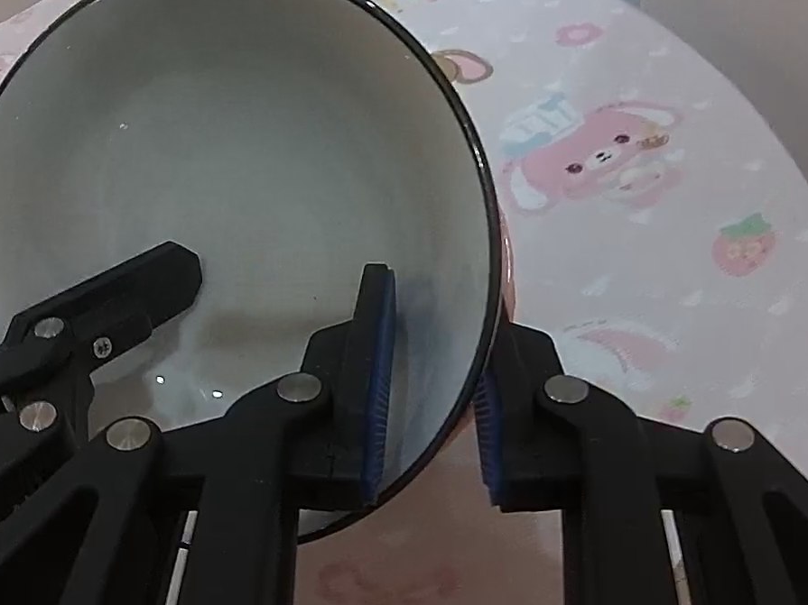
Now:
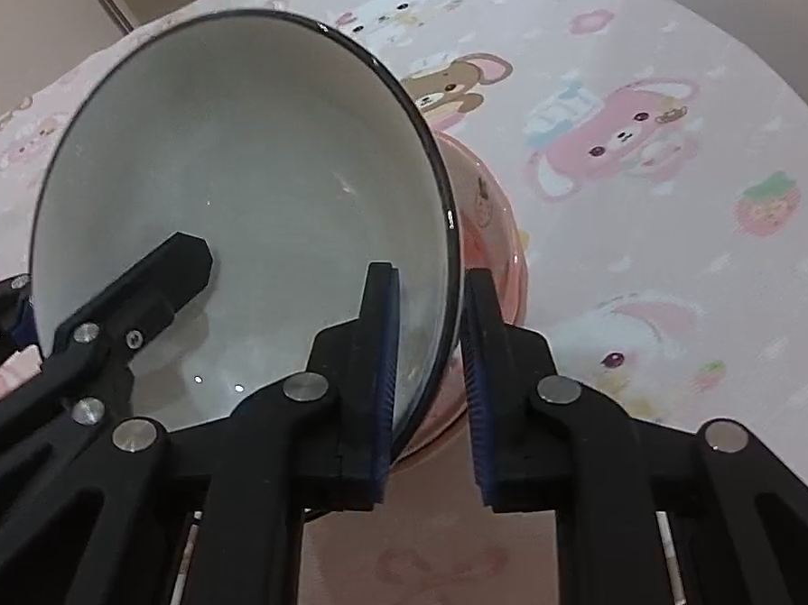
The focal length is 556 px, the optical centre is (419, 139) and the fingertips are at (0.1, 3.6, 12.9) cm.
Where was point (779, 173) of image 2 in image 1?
[756, 215]
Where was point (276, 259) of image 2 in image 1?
[249, 254]
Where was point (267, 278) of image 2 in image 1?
[239, 267]
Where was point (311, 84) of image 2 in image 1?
[308, 50]
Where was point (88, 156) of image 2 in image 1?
[35, 104]
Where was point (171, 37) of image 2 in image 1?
out of view
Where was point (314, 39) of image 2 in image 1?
out of view
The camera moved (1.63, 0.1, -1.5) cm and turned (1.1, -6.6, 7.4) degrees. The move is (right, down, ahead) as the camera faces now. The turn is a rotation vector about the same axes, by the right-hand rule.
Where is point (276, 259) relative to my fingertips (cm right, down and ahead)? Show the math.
Same point in image 1: (249, 254)
Lens distortion: small
Corrected for the turn = (249, 254) rotated by (-1.1, 6.6, -7.4) degrees = (333, 278)
Shift in x = 333 − 276 = 57 px
Pixels from centre = 333 − 419 = -86 px
Depth = (focal length × move right − pixels from centre × move ahead) / shift = (556 × 1.63 − (-86) × (-1.5)) / 57 = (906.28 − 129) / 57 = 777.28 / 57 = 13.6 cm
Right of the camera = (x − centre x) × depth / focal length = (276 − 419) × 13.6 / 556 = -3.5 cm
Down from the camera = (y − centre y) × depth / focal length = (259 − 139) × 13.6 / 556 = 2.9 cm
From the fingertips = (right, down, depth) − fingertips = (-3.5, 2.9, 13.6) − (0.1, 3.6, 12.9) = (-3.6, -0.7, 0.7) cm
Between the fingers? maybe
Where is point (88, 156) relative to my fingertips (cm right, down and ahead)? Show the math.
Same point in image 1: (35, 104)
Lens distortion: too large to triangulate
Depth ≈ 13.6 cm
Right of the camera ≈ -9.3 cm
Down from the camera ≈ 0.5 cm
From the fingertips = (right, down, depth) − fingertips = (-9.3, 0.5, 13.6) − (0.1, 3.6, 12.9) = (-9.4, -3.1, 0.7) cm
Between the fingers? no
